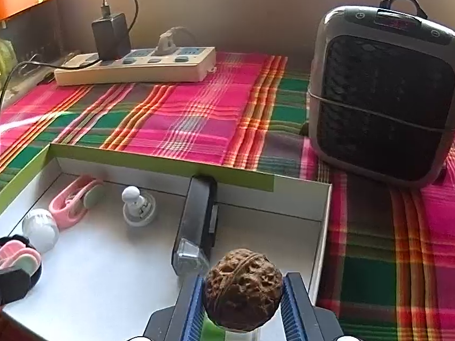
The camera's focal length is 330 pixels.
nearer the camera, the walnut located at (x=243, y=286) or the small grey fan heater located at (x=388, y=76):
the walnut
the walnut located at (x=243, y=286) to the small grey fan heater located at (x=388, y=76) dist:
17 centimeters
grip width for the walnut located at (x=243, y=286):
3 centimeters
